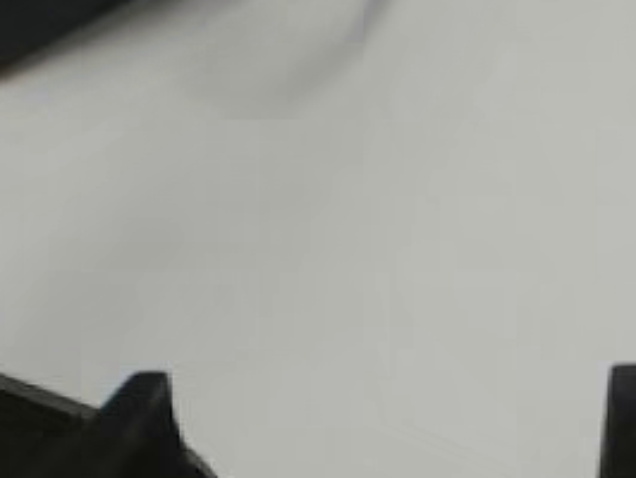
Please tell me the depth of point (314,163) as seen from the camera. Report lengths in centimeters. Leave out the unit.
45.3
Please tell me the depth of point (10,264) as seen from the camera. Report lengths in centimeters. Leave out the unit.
43.9
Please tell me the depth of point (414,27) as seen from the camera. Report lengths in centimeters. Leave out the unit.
48.6
